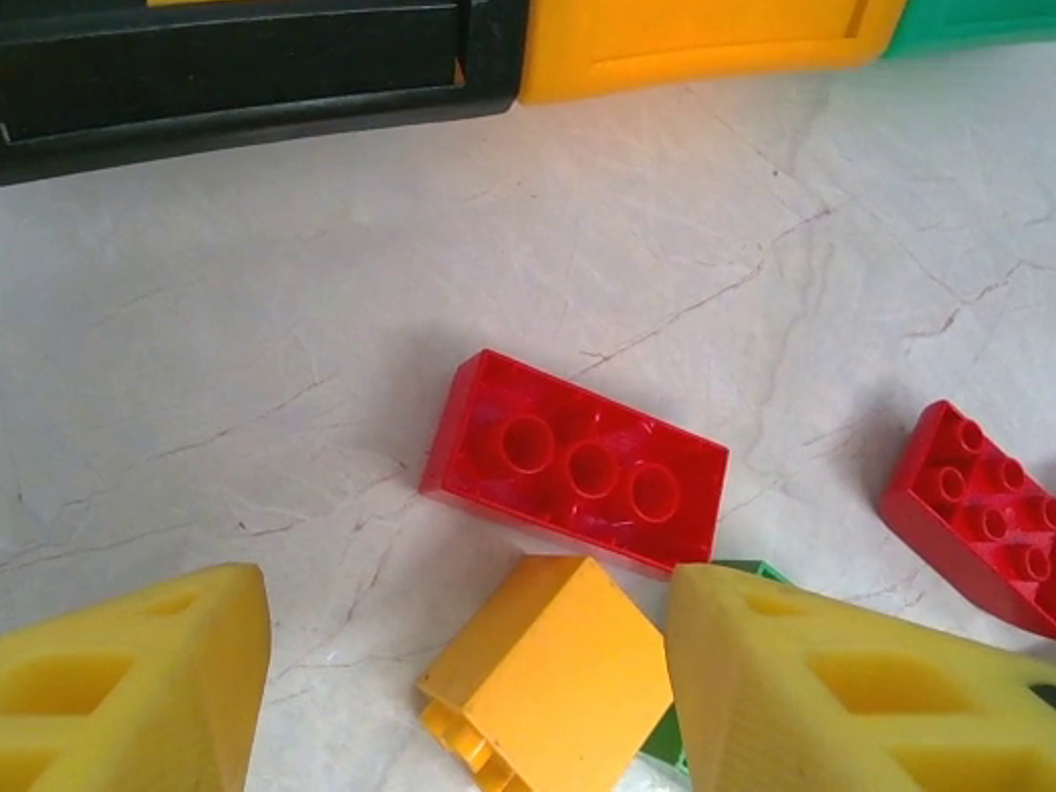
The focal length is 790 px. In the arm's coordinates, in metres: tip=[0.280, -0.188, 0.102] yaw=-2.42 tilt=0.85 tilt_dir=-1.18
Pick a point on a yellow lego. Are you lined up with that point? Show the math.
Yellow lego: at (547, 692)
Going straight down, the gripper lands at: (330, 603)
Offset right in the picture ≈ 0.035 m
Offset up in the picture ≈ -0.016 m
Picture right, in the arm's axes = (cos(yaw), sin(yaw)) = (cos(-2.42), sin(-2.42)) = (-0.751, -0.661)
Picture up, in the arm's axes = (-sin(yaw), cos(yaw)) = (0.661, -0.751)
Move = offset right × picture right + offset up × picture up = 0.035 × (-0.751, -0.661) + (-0.016) × (0.661, -0.751) = (-0.037, -0.011) m
Goal = tip + move = (0.280, -0.188) + (-0.037, -0.011) = (0.243, -0.199) m
Length of the move = √((-0.037)² + (-0.011)²) = 0.039 m
Lined up (within 0.02 m)? 0.039 ≥ 0.02, so no
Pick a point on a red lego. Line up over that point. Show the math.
Red lego: at (539, 450)
Going straight down, the gripper lands at: (330, 603)
Offset right in the picture ≈ 0.039 m
Offset up in the picture ≈ 0.031 m
Picture right, in the arm's axes = (cos(yaw), sin(yaw)) = (cos(-2.42), sin(-2.42)) = (-0.751, -0.661)
Picture up, in the arm's axes = (-sin(yaw), cos(yaw)) = (0.661, -0.751)
Move = offset right × picture right + offset up × picture up = 0.039 × (-0.751, -0.661) + 0.031 × (0.661, -0.751) = (-0.009, -0.049) m
Goal = tip + move = (0.280, -0.188) + (-0.009, -0.049) = (0.271, -0.237) m
Length of the move = √((-0.009)² + (-0.049)²) = 0.050 m
Lined up before the move (within 0.02 m)? 0.050 ≥ 0.02, so no
